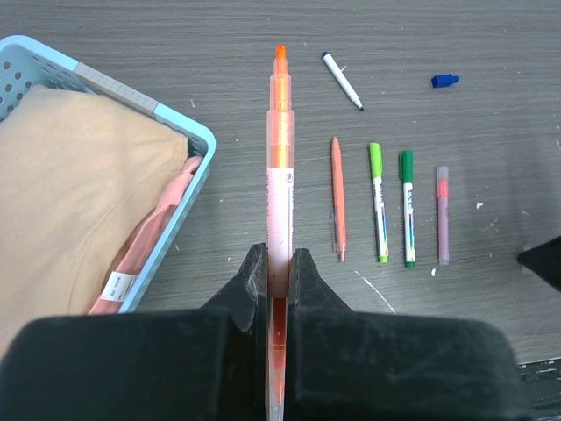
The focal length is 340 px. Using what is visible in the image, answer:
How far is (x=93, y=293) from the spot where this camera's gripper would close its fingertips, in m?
0.205

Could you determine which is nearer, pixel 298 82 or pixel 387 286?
pixel 387 286

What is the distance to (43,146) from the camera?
30.0 centimetres

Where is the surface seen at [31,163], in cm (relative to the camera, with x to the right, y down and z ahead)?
(-21.7, -4.2, 29.6)

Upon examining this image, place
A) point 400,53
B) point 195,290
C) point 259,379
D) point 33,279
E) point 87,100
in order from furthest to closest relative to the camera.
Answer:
point 400,53 > point 195,290 > point 87,100 > point 33,279 > point 259,379

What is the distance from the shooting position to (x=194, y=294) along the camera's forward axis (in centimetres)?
36.2

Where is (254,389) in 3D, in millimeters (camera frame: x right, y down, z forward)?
(-5, 33, 63)

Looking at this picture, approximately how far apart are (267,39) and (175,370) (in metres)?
0.454

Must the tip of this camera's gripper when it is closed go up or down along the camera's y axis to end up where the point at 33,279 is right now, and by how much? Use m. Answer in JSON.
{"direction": "down", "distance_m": 0.037}

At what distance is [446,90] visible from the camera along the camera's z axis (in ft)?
1.465

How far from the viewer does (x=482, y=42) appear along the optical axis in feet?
1.535

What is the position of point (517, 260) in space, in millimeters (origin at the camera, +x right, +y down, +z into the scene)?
(289, 60, 415)

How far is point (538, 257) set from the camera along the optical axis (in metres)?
0.385

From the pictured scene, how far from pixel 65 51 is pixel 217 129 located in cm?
19.5

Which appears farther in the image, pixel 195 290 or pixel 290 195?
pixel 195 290

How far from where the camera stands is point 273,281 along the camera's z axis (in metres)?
0.103

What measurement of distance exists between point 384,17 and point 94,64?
36.8cm

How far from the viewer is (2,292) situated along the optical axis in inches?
10.60

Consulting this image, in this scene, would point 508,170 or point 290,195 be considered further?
point 508,170

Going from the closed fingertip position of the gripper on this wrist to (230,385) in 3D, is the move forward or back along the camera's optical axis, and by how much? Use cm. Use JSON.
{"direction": "back", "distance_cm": 10.5}

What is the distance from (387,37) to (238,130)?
0.238 metres

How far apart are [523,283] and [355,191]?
0.237 m

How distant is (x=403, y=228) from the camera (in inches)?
15.94

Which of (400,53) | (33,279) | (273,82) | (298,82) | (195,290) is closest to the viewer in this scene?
(273,82)

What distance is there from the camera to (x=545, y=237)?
0.430 metres

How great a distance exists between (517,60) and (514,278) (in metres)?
0.300

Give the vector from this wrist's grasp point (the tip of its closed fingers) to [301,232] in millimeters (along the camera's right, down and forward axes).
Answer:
(26, 7, 239)
